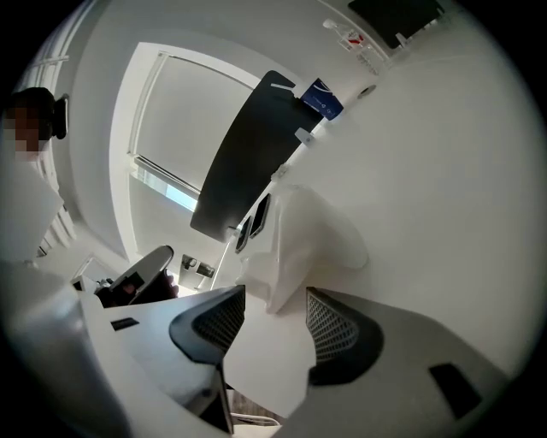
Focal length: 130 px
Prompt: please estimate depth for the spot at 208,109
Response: It's roughly 529mm from the lens.

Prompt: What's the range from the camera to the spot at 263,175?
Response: 489mm from the camera.

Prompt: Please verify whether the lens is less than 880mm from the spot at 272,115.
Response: Yes.

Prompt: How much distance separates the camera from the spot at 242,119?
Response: Roughly 361mm.

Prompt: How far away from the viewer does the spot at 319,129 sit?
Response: Roughly 375mm.

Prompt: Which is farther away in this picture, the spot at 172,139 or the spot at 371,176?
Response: The spot at 172,139, by depth.

